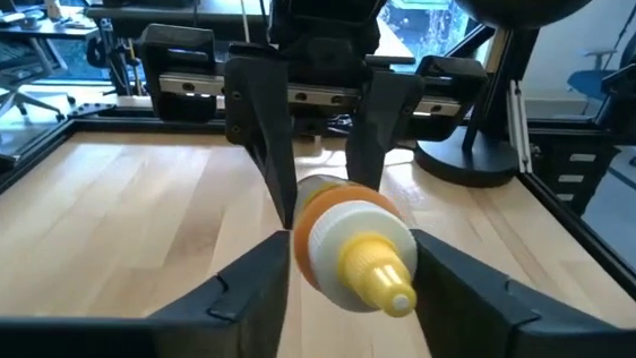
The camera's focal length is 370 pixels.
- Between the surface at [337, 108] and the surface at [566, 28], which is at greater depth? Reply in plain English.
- Farther: the surface at [566, 28]
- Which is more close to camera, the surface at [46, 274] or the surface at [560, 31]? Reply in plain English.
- The surface at [46, 274] is nearer.
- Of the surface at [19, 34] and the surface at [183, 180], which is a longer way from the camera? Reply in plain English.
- The surface at [19, 34], it's more distant.
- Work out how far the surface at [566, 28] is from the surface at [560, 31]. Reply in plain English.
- Roughly 1.4 in.
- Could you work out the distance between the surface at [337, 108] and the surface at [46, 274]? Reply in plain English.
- I'd say 13.3 in.
